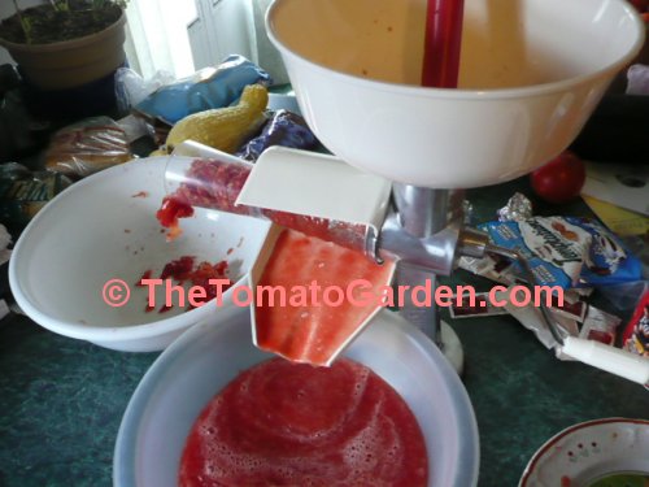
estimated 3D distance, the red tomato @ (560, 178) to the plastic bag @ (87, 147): 61 cm
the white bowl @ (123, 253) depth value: 102 cm
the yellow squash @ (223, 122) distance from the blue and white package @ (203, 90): 12 cm
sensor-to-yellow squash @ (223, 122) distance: 115 cm
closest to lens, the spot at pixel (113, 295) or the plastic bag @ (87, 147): the spot at pixel (113, 295)
